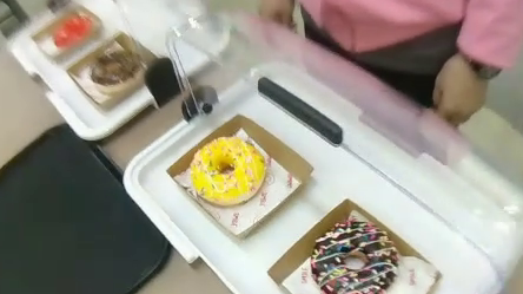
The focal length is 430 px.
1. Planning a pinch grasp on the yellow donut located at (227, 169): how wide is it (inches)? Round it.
4 in
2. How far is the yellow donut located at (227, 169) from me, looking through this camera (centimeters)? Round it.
54 cm
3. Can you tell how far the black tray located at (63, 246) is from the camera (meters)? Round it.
0.59 m
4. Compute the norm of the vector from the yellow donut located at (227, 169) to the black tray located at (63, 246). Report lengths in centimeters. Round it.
27 cm
